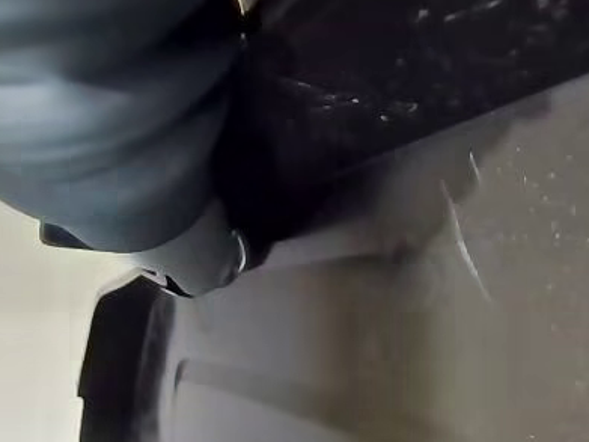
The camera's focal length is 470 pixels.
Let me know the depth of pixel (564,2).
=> 6.5 cm
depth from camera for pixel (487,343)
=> 9.0 cm
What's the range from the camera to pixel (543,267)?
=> 8.2 cm
